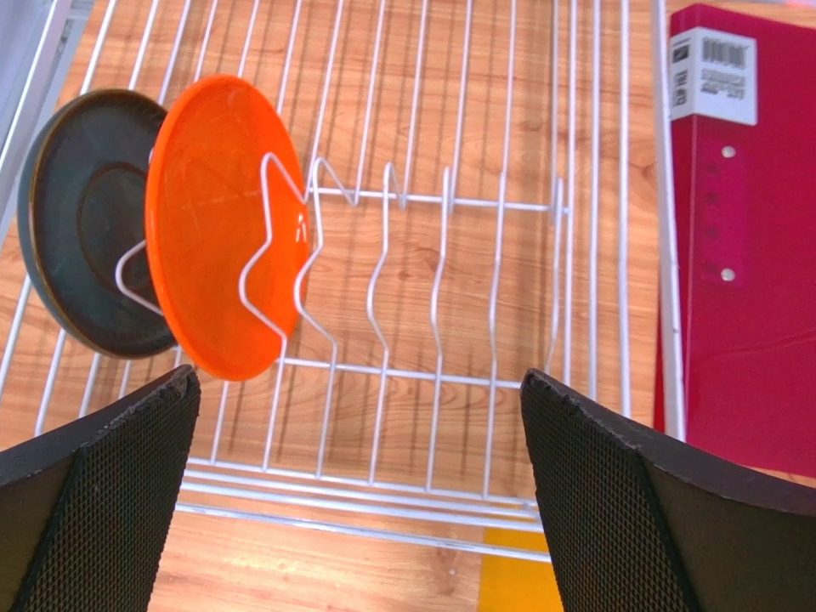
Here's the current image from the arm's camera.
Prompt: Of the two objects the dish rack located at (453, 103) and the orange plate located at (223, 128), which is at the smaller distance from the gripper's fingertips?
Response: The orange plate

Prompt: Horizontally in the image, is the dark teal-grey round plate located at (83, 172) on the left or the right of the orange plate located at (223, 128)?
Response: Left

